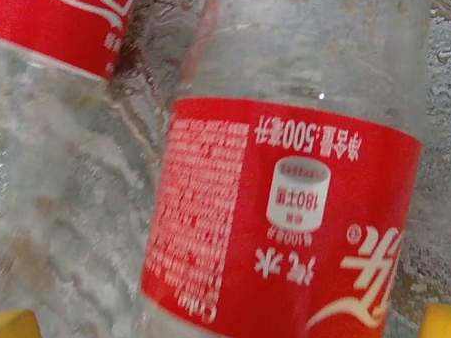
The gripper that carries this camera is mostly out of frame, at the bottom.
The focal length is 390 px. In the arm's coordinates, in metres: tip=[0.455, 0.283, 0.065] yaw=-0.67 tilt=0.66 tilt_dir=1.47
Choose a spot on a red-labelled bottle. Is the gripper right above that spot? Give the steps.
Red-labelled bottle: pixel (285, 229)
Going straight down, the gripper lands at: (230, 327)
Error right in the image: about 0.018 m
Error up in the image: about 0.023 m
Image right, in the arm's axes = (cos(yaw), sin(yaw)) = (cos(-0.67), sin(-0.67)) = (0.784, -0.621)
Image up, in the arm's axes = (-sin(yaw), cos(yaw)) = (0.621, 0.784)
Move = error right * image right + error up * image up = 0.018 * (0.784, -0.621) + 0.023 * (0.621, 0.784) = (0.028, 0.007) m
Target = tip + move = (0.455, 0.283) + (0.028, 0.007) = (0.483, 0.290) m
Distance to move = sqrt(0.028^2 + 0.007^2) = 0.029 m
Lined up (within 0.02 m)? 0.029 >= 0.02, so no
